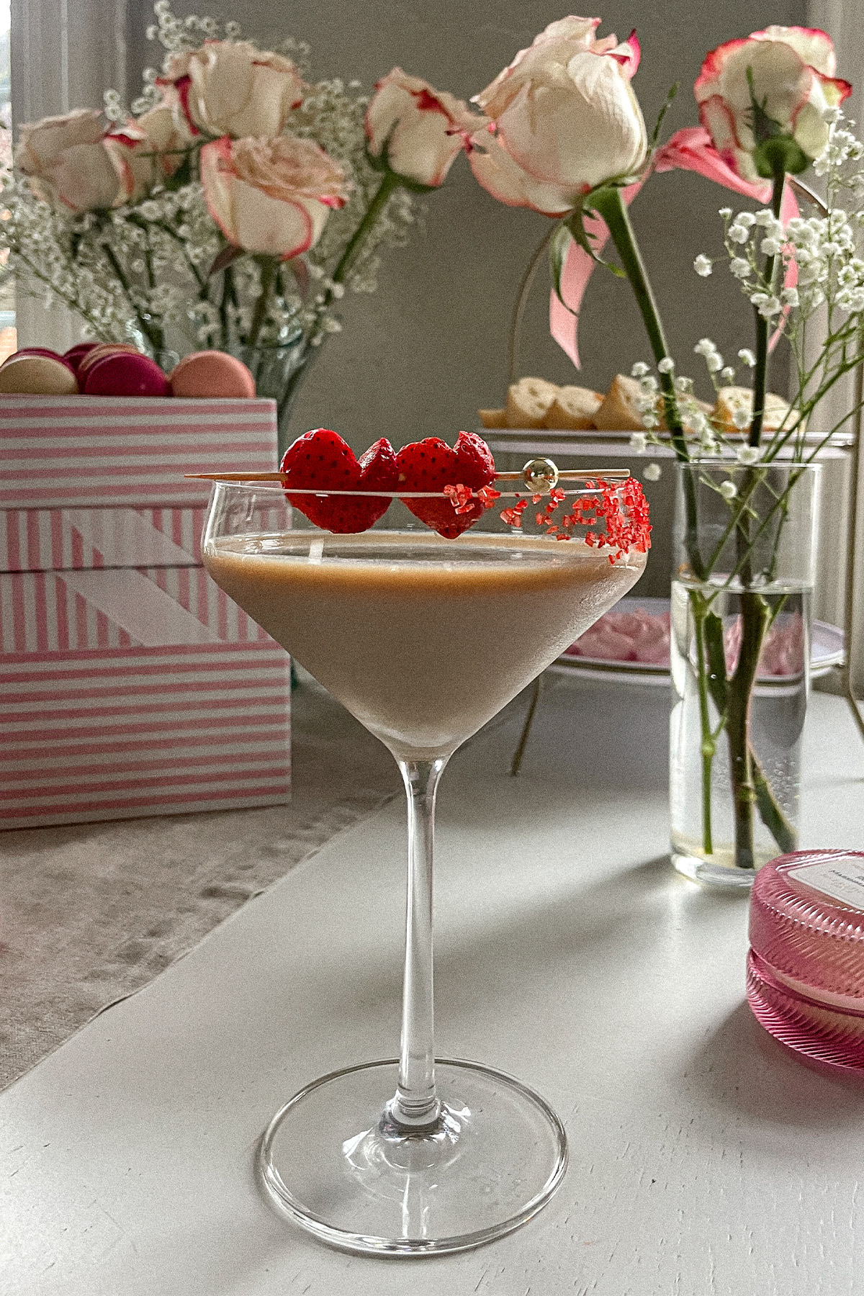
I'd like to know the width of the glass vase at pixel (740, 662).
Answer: 0.051m.
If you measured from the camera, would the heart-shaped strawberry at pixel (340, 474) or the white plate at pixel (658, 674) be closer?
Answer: The heart-shaped strawberry.
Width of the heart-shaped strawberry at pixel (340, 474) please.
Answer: 0.030m.
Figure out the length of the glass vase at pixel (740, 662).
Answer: 0.161m.
